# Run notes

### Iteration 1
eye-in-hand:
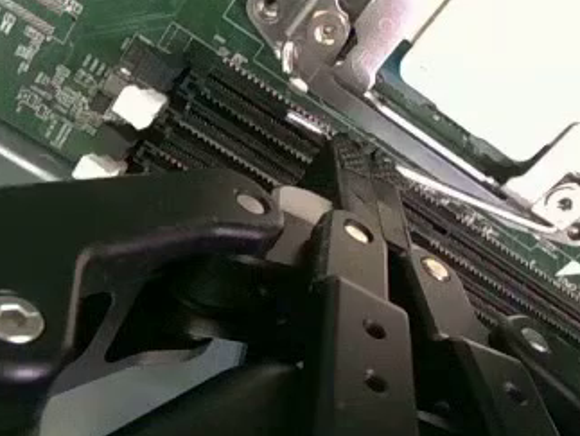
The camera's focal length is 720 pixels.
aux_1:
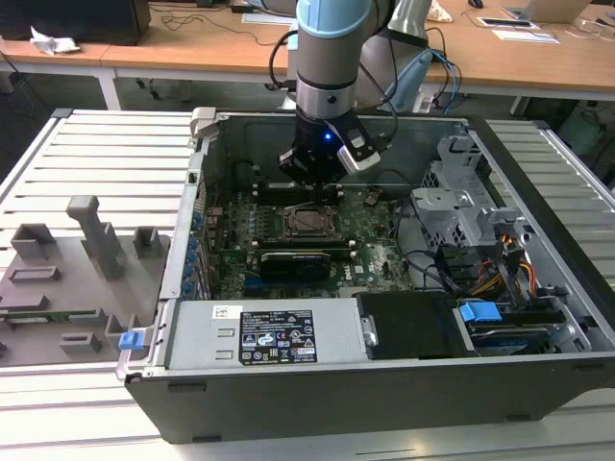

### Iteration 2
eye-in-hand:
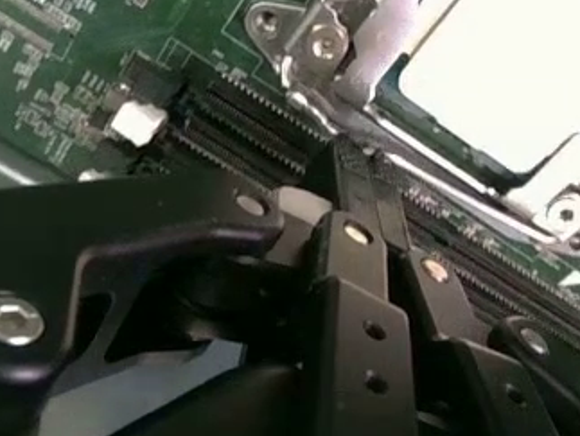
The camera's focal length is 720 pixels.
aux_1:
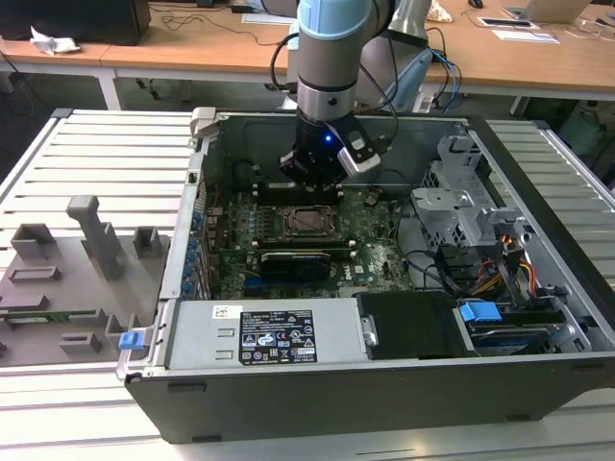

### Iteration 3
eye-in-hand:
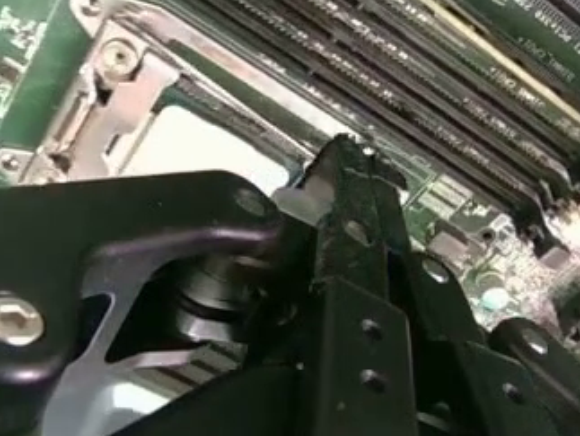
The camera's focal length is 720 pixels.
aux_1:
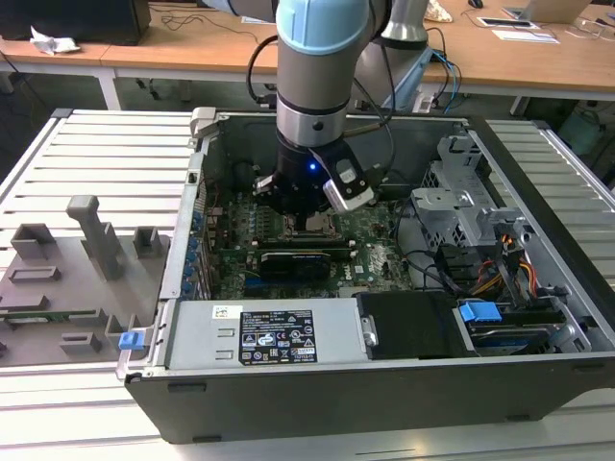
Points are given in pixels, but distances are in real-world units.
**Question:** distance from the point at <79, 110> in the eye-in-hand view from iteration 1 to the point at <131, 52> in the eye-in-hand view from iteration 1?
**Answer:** Measured in 3D, the distance from the point at <79, 110> in the eye-in-hand view from iteration 1 to the point at <131, 52> in the eye-in-hand view from iteration 1 is 23 mm.

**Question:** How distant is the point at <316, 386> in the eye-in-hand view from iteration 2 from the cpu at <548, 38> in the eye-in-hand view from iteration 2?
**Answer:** Straight-line distance, the cpu at <548, 38> in the eye-in-hand view from iteration 2 to the point at <316, 386> in the eye-in-hand view from iteration 2: 97 mm.

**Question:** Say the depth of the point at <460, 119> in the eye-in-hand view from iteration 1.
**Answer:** From the lens, the point at <460, 119> in the eye-in-hand view from iteration 1 is about 155 mm away.

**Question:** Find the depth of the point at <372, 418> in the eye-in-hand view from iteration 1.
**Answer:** The photo places the point at <372, 418> in the eye-in-hand view from iteration 1 at a depth of 76 mm.

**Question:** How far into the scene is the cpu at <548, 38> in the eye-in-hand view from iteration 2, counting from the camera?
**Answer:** The cpu at <548, 38> in the eye-in-hand view from iteration 2 has a depth from the camera of 142 mm.

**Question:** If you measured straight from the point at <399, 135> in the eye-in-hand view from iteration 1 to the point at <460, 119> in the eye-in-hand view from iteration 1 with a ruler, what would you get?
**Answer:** Measured in 3D, the distance from the point at <399, 135> in the eye-in-hand view from iteration 1 to the point at <460, 119> in the eye-in-hand view from iteration 1 is 16 mm.

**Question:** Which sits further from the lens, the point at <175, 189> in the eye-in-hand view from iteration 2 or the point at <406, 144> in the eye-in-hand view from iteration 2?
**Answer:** Comparing the point at <175, 189> in the eye-in-hand view from iteration 2 and the point at <406, 144> in the eye-in-hand view from iteration 2, the more distant object is the point at <406, 144> in the eye-in-hand view from iteration 2.

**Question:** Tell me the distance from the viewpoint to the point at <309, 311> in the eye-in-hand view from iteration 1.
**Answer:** The camera is separated from the point at <309, 311> in the eye-in-hand view from iteration 1 by 97 mm.

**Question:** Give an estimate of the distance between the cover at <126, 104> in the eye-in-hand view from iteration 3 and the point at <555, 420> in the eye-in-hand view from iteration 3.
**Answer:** Going straight from the cover at <126, 104> in the eye-in-hand view from iteration 3 to the point at <555, 420> in the eye-in-hand view from iteration 3 covers 128 mm.

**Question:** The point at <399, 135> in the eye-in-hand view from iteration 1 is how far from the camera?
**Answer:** The estimated depth of the point at <399, 135> in the eye-in-hand view from iteration 1 from the camera is 167 mm.

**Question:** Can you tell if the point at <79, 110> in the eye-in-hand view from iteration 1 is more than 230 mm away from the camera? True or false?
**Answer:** false

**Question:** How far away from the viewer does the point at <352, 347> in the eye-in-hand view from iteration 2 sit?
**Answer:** In camera coordinates, the point at <352, 347> in the eye-in-hand view from iteration 2 has a depth of 86 mm.

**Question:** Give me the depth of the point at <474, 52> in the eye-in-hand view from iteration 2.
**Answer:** The point at <474, 52> in the eye-in-hand view from iteration 2 appears at a camera distance of 145 mm.

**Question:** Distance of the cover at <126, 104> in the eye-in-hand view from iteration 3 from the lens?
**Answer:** Seen from the camera, the cover at <126, 104> in the eye-in-hand view from iteration 3 lies at a depth of 184 mm.

